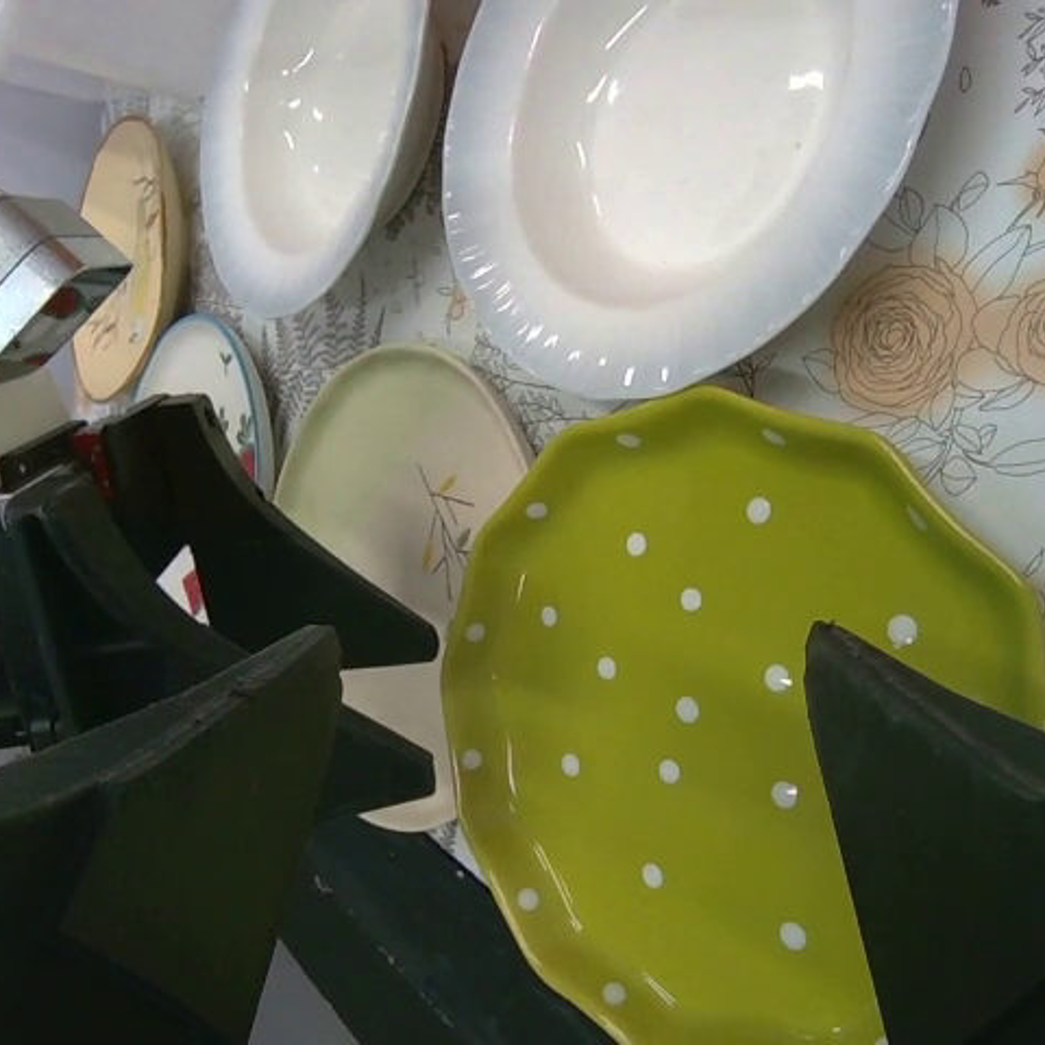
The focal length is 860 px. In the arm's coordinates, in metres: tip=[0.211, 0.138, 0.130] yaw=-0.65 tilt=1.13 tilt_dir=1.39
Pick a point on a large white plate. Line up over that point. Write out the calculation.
Large white plate: at (669, 168)
Spot straight below the gripper: (876, 622)
Offset right in the picture: about -0.059 m
Offset up in the picture: about 0.144 m
Picture right, in the arm's axes = (cos(yaw), sin(yaw)) = (cos(-0.65), sin(-0.65)) = (0.796, -0.605)
Picture up, in the arm's axes = (-sin(yaw), cos(yaw)) = (0.605, 0.796)
Move = offset right * picture right + offset up * picture up = -0.059 * (0.796, -0.605) + 0.144 * (0.605, 0.796) = (0.040, 0.150) m
New position = tip + move = (0.211, 0.138) + (0.040, 0.150) = (0.251, 0.288) m
Length of the move = sqrt(0.040^2 + 0.150^2) = 0.155 m
Lined up before the move (within 0.02 m)? 0.155 >= 0.02, so no
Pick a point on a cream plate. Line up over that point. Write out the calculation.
Cream plate: at (408, 451)
Spot straight below the gripper: (876, 622)
Offset right in the picture: about -0.208 m
Offset up in the picture: about 0.068 m
Picture right, in the arm's axes = (cos(yaw), sin(yaw)) = (cos(-0.65), sin(-0.65)) = (0.796, -0.605)
Picture up, in the arm's axes = (-sin(yaw), cos(yaw)) = (0.605, 0.796)
Move = offset right * picture right + offset up * picture up = -0.208 * (0.796, -0.605) + 0.068 * (0.605, 0.796) = (-0.124, 0.180) m
New position = tip + move = (0.211, 0.138) + (-0.124, 0.180) = (0.087, 0.318) m
Length of the move = sqrt((-0.124)^2 + 0.180^2) = 0.219 m
Lined up before the move (within 0.02 m)? 0.219 >= 0.02, so no
